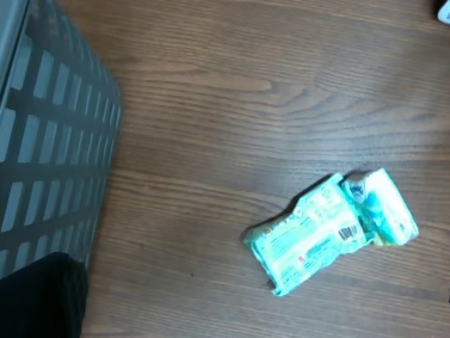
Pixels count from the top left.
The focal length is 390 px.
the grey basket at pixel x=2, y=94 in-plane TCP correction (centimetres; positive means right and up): [-10.6, +2.0]
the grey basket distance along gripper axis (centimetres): 7.7
